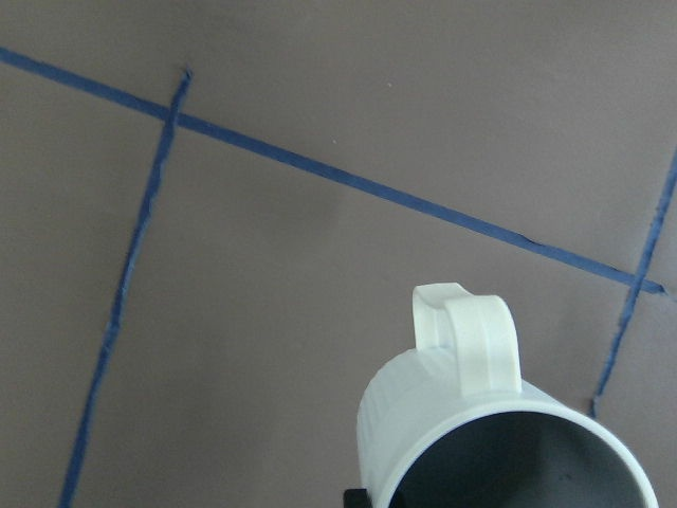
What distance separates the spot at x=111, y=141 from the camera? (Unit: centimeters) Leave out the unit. 36.5
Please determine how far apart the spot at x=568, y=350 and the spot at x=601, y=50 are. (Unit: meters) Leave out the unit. 0.249
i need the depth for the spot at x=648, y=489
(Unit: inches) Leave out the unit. 6.7
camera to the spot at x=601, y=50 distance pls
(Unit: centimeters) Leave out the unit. 39.7
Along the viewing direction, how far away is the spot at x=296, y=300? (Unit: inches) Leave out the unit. 15.4
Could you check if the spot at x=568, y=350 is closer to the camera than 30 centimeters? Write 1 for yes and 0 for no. 0
